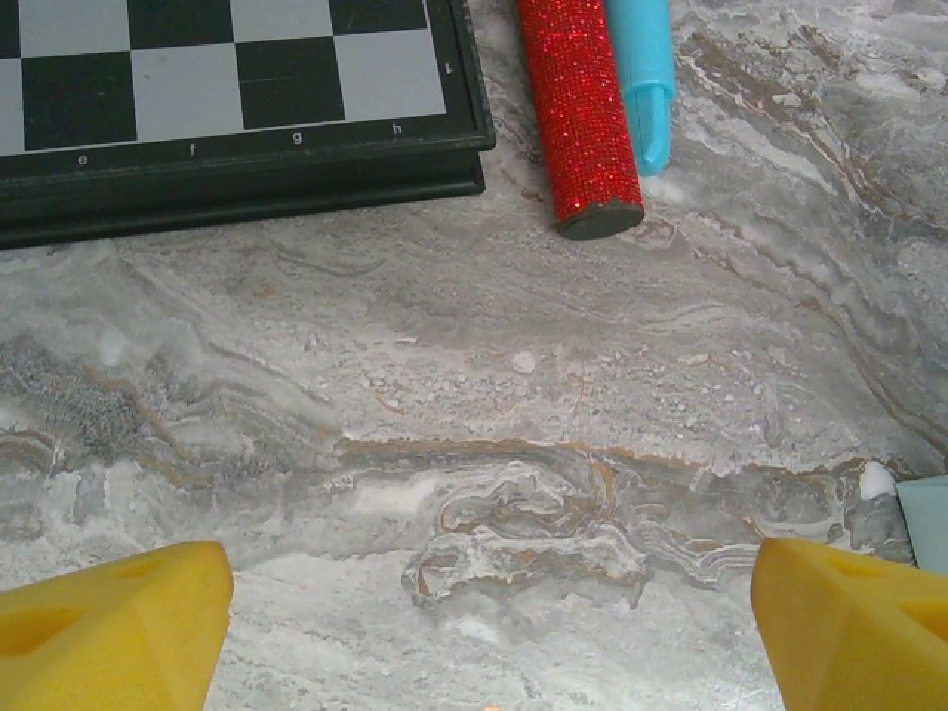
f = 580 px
Estimate the distance from the fingertips to the red glitter tube near column 571, row 59.
24.1 cm
On the wrist camera, does the arm need to shift up or down to be pointed dead at the cyan plastic tube near column 640, row 22?
up
In which direction and by how much should the end effector translate sideways to align with the cyan plastic tube near column 640, row 22?
7.2 cm to the right
Where along the depth axis is the cyan plastic tube near column 640, row 22, counting from the camera?
27.5 cm
